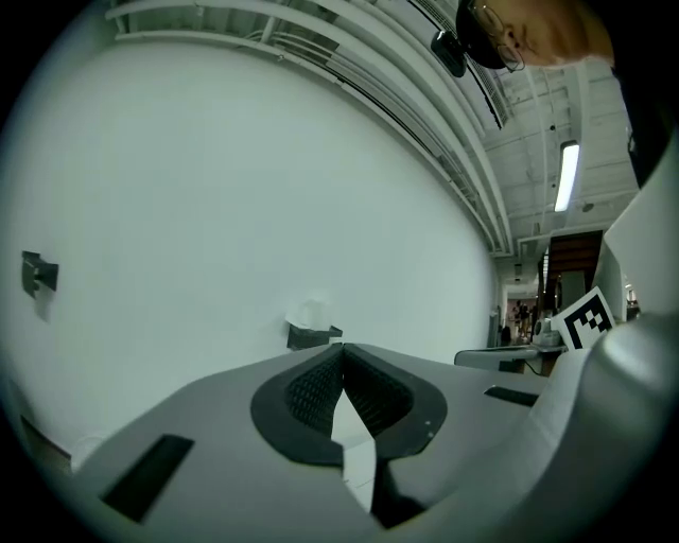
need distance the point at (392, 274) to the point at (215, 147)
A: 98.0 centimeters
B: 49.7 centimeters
A
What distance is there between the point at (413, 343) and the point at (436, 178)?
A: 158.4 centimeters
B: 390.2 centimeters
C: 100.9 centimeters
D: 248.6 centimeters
A
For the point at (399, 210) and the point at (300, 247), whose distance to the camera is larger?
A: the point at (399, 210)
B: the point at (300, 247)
A
